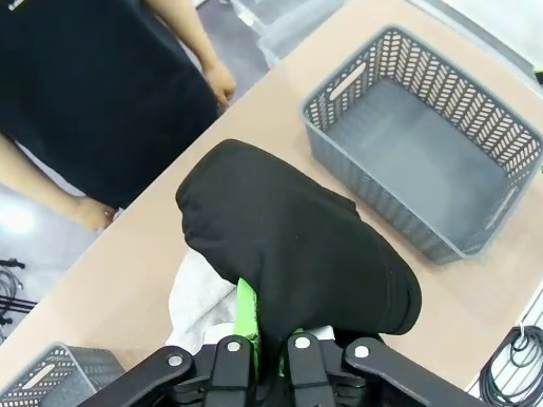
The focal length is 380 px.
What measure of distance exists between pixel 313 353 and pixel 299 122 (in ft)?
1.810

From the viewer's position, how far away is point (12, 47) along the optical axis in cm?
36.0

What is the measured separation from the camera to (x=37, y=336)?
1.879ft

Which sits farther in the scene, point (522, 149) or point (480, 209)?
point (480, 209)

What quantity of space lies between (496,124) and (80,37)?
23.66 inches

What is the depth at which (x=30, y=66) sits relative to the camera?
397 millimetres

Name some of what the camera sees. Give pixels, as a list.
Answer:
- black cloth [296,237]

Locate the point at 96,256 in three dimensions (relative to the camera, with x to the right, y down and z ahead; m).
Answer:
(-0.297, 0.094, 0.603)

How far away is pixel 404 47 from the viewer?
1.748ft

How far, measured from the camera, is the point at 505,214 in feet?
1.388

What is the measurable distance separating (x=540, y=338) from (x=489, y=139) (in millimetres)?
409

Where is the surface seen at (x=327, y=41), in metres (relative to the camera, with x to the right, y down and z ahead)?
(0.107, -0.300, 0.665)

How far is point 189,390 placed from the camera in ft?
0.313

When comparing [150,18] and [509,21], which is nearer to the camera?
[150,18]

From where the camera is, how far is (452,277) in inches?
20.55

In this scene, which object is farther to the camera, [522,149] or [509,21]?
[509,21]

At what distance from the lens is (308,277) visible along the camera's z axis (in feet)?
0.439

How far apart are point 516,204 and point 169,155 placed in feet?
2.001
